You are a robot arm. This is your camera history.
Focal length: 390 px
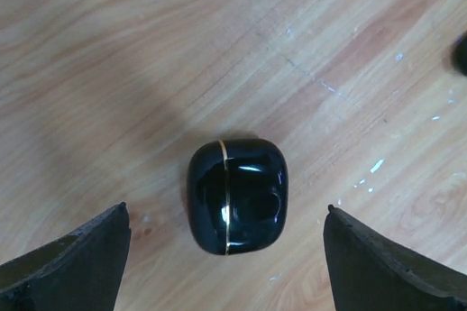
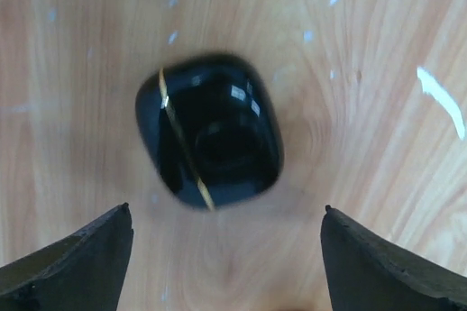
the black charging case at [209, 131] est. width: 4.3 cm
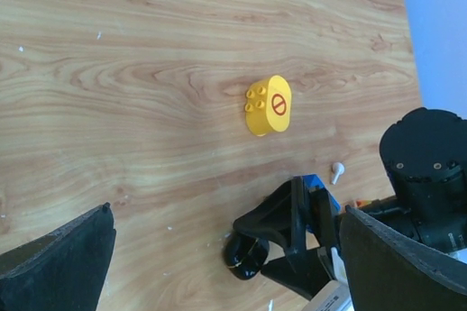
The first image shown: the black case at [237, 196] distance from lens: 16.0 cm
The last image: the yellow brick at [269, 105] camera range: 41.2 cm
